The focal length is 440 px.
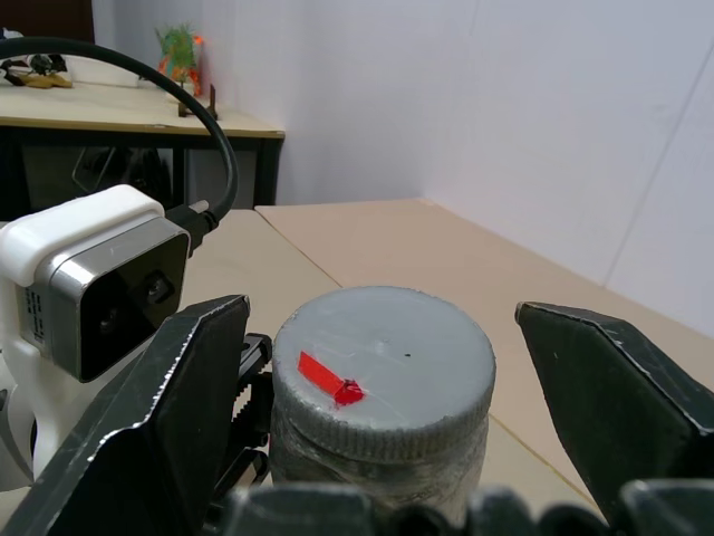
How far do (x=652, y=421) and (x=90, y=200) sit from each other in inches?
5.50

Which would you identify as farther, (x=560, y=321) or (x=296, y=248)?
(x=296, y=248)

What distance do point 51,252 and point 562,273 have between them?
2.301ft

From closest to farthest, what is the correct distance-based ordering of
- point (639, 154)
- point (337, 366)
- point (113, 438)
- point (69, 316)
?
point (113, 438), point (337, 366), point (69, 316), point (639, 154)

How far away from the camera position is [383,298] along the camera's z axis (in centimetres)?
9.9

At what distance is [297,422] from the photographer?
0.07 m

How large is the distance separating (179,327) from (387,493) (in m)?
0.04

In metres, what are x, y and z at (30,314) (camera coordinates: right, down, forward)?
(-0.084, 0.012, 0.114)

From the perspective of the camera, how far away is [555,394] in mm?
86

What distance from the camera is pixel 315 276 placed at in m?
0.53

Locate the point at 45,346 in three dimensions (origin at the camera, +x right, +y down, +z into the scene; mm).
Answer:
(-83, 21, 118)

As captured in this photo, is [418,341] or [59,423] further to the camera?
[59,423]

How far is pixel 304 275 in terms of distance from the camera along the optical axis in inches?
20.83

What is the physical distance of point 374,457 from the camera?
0.232 feet

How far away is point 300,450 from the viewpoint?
0.255 feet

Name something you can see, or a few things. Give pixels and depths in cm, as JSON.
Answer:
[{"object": "lid", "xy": [384, 374], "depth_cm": 7.8}]

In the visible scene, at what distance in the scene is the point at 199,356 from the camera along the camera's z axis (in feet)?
0.24

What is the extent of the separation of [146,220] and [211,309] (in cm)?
6.4
